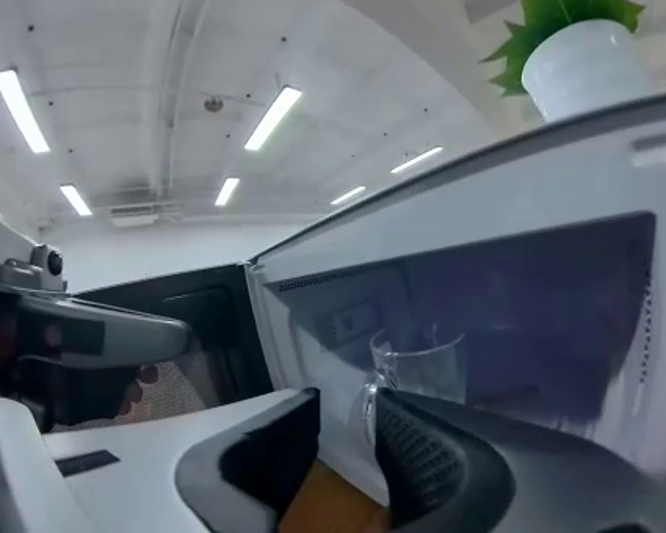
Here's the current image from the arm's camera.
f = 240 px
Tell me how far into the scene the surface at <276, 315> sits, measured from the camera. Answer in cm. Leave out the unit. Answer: 27.2
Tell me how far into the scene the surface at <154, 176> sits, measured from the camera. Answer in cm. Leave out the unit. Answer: 395.8
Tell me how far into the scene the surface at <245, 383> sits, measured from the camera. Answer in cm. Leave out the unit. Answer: 25.6
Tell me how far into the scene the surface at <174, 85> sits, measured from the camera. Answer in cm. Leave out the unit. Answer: 228.4
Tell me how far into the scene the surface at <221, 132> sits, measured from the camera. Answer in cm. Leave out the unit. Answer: 388.8
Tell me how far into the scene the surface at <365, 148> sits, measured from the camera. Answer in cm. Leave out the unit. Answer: 550.4
